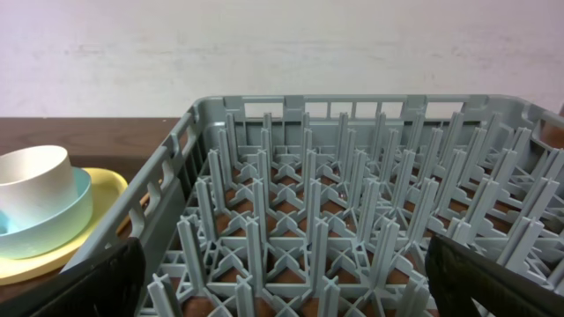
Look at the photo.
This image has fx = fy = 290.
(1) Relative to the TCP, is the bowl seen at [26, 242] off to the right? True or false?
Solution: False
(2) Advance the TCP 80 mm along its approach direction: would it remain short of the bowl seen at [26, 242]? True or false?
Solution: True
